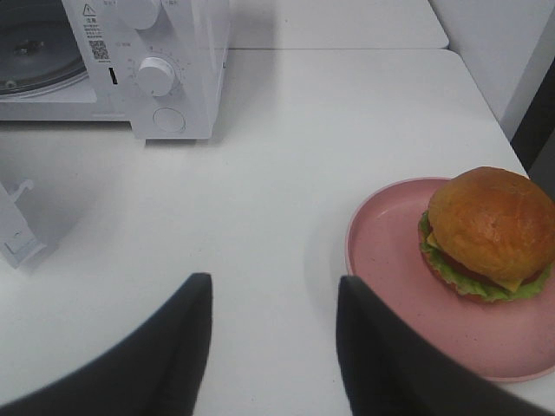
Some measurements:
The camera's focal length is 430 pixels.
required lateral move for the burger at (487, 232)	right
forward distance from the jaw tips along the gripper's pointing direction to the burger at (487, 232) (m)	0.199
